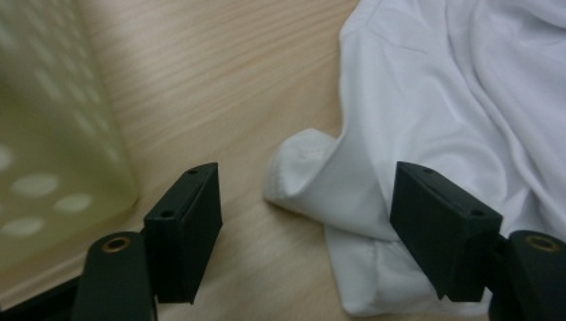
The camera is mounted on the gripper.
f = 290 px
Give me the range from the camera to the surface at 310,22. 0.175 m
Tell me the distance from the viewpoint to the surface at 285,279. 0.106 m
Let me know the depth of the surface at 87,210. 0.104 m
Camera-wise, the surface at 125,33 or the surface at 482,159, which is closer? the surface at 482,159
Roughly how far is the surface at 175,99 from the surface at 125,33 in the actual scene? 0.066 m
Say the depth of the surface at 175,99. 0.148 m
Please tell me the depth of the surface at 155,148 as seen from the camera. 0.134 m
